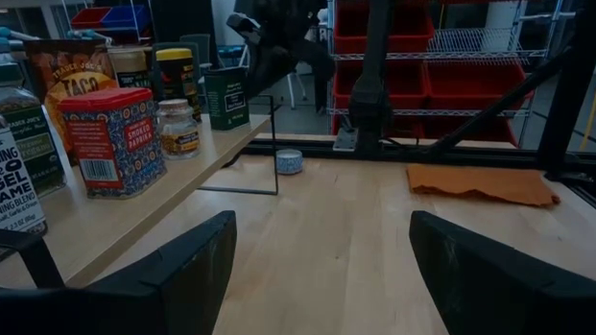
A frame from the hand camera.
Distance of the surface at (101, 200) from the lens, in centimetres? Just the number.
25.9

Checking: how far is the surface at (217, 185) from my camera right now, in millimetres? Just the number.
628

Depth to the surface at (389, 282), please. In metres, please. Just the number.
0.366

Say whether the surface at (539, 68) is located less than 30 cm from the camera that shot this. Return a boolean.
false

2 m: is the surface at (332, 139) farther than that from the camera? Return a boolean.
false

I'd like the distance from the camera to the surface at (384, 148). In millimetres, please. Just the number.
732

